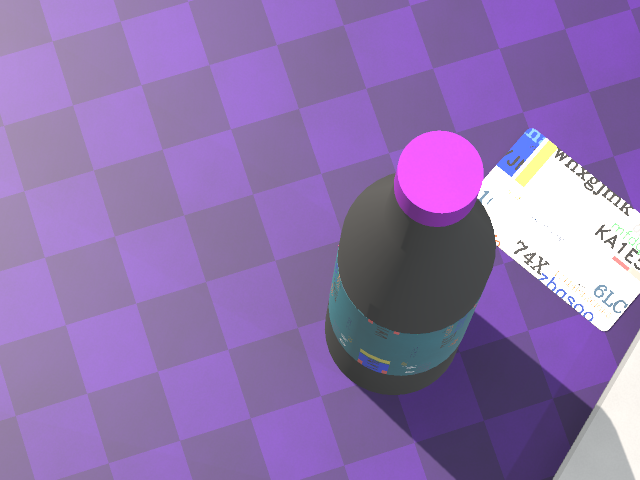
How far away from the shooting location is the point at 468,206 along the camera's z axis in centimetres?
80.3

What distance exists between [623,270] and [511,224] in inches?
2.12

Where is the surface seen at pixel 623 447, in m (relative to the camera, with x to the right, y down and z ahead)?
(0.131, 0.090, 1.002)

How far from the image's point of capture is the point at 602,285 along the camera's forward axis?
1.033m

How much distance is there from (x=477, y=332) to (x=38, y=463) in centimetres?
20.1

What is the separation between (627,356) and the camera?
3.326 ft

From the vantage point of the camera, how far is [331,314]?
38.29 inches

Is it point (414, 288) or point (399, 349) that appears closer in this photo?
point (414, 288)

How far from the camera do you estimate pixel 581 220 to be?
3.414 feet

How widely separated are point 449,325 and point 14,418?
213 millimetres

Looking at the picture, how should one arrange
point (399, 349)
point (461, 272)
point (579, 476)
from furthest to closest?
point (579, 476) → point (399, 349) → point (461, 272)

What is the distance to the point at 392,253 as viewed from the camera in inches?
33.68

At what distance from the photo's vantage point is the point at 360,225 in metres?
0.874

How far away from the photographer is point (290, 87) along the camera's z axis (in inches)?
41.45

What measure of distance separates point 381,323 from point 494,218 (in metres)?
0.154

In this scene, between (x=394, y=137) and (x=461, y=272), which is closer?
(x=461, y=272)

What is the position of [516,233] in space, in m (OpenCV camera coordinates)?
(0.088, -0.003, 1.038)
